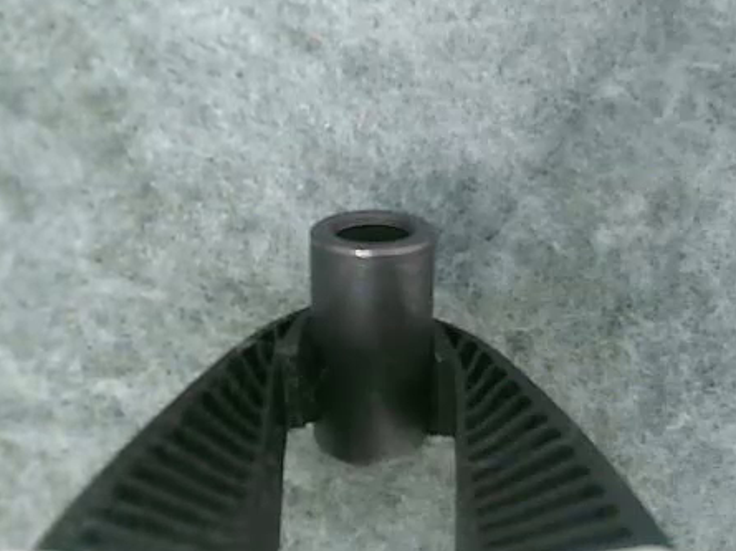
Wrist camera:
[request] To grasp the upright sleeve, what opening width is needed?
[reply] around 1.9 centimeters
[request] Quick question, how long is the upright sleeve?
[reply] around 3.9 centimeters
